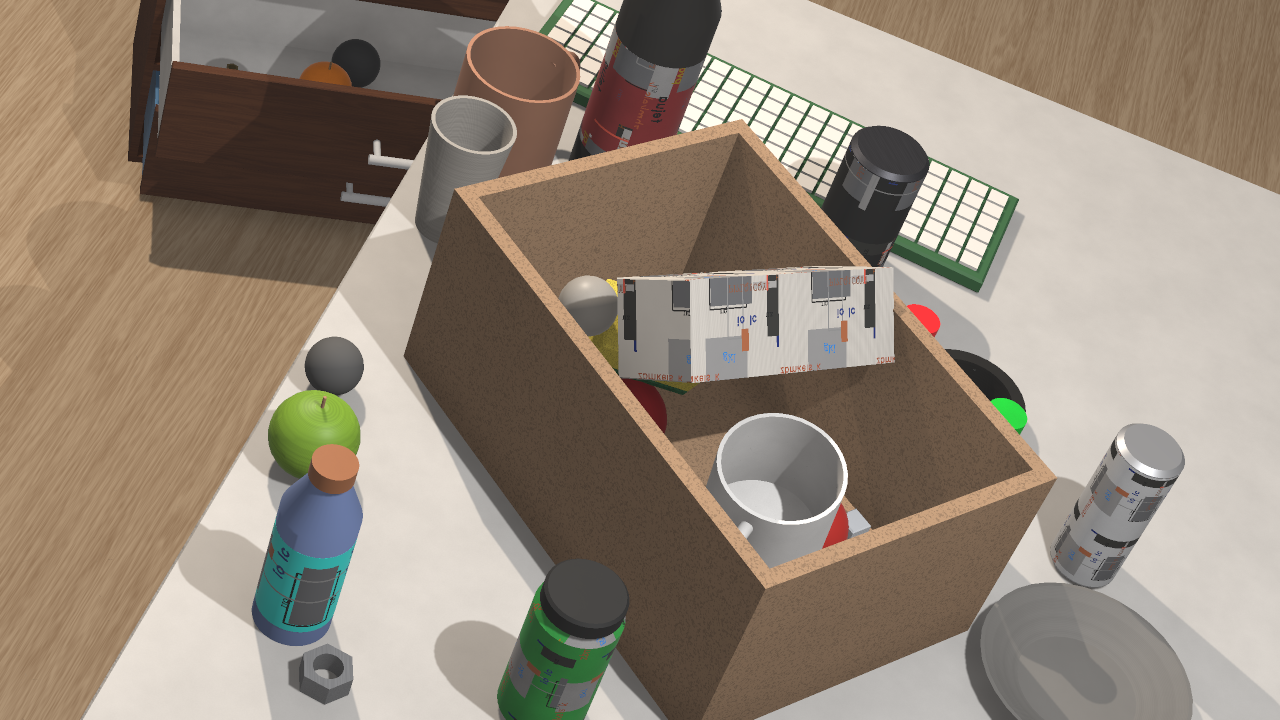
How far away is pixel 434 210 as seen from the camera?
1.946 meters

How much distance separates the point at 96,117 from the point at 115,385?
1.428ft

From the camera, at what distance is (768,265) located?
190.2 centimetres

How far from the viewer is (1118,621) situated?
1863 mm

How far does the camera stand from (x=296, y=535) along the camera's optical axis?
1589mm

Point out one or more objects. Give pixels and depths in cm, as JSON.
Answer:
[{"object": "cup", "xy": [460, 155], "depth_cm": 189.6}, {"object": "nut", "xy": [329, 663], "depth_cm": 165.0}]

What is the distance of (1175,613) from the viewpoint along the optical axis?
1911 mm

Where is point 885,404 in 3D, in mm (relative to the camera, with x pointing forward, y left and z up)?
(1832, -178, -32)

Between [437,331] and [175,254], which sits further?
[175,254]

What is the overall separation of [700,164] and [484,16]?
102.8 cm

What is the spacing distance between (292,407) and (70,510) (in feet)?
3.070

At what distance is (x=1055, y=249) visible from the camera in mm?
2182

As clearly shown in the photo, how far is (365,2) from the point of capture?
9.606 feet

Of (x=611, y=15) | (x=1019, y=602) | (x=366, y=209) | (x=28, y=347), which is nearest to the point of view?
(x=1019, y=602)

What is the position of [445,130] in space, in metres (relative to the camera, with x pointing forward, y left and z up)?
(1.947, 0.150, 0.177)

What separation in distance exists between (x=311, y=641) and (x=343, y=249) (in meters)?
1.356

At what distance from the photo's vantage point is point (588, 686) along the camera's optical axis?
1.625 meters

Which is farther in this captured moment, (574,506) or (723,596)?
(574,506)
